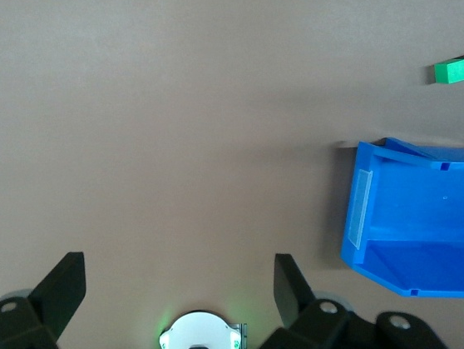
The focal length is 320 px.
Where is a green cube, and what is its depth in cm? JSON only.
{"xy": [450, 70], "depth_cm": 55.3}
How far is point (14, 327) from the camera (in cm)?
9.3
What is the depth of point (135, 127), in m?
0.618
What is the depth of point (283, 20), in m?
0.563
